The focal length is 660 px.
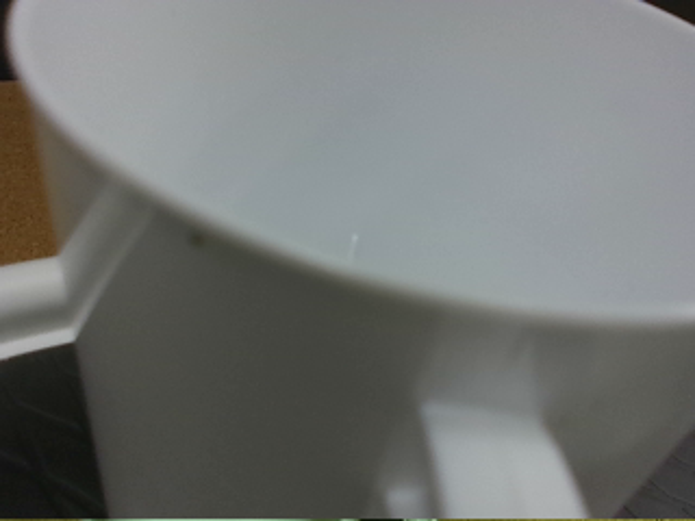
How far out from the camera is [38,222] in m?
0.439

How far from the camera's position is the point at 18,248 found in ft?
1.363

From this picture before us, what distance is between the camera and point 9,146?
0.506 metres

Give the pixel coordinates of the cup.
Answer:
(370, 261)

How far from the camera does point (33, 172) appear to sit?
0.485 meters

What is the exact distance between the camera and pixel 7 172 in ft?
1.573
